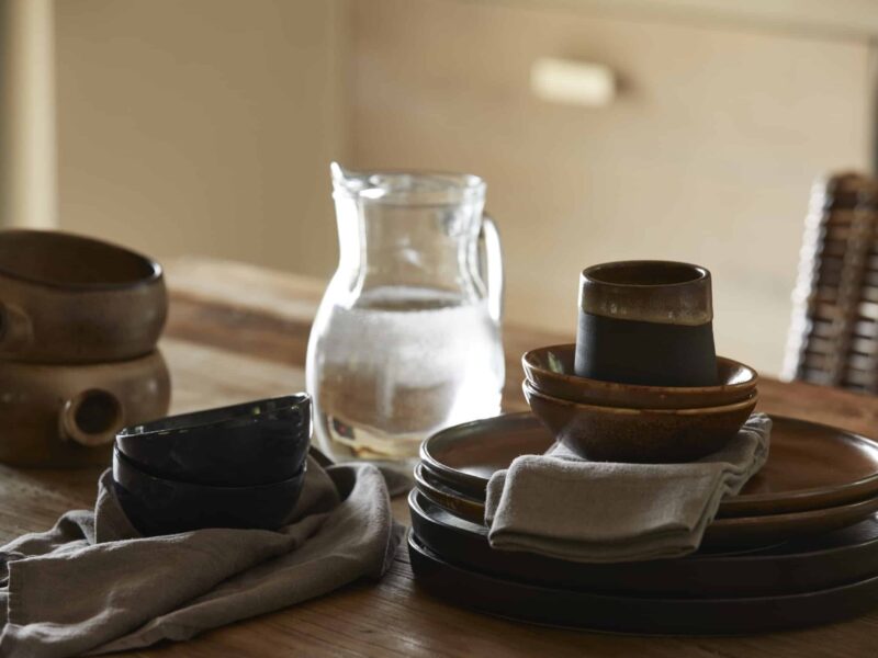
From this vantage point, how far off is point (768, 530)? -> Roughly 118.2 centimetres from the viewpoint.
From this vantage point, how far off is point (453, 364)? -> Roughly 148.6 centimetres from the viewpoint.
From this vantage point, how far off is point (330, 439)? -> Roughly 150.3 centimetres from the viewpoint.
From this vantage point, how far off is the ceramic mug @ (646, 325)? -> Roughly 121.6 centimetres from the viewpoint.
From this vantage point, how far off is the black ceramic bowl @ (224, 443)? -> Roughly 123.8 centimetres from the viewpoint.
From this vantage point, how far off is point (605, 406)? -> Roughly 120.9 centimetres from the viewpoint.
